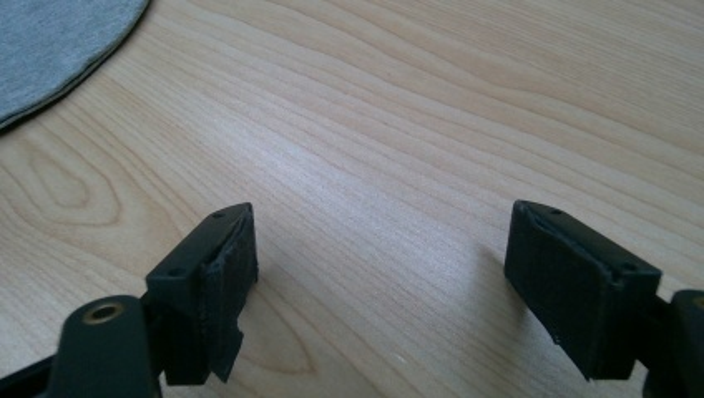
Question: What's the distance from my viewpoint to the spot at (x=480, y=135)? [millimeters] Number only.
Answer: 130

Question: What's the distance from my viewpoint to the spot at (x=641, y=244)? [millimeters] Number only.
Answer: 109

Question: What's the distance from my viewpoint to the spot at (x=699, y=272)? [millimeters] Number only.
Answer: 104

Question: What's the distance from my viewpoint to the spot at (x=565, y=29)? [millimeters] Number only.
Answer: 159

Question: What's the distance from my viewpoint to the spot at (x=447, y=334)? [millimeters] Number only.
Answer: 97

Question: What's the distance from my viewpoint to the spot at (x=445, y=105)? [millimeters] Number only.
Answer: 137

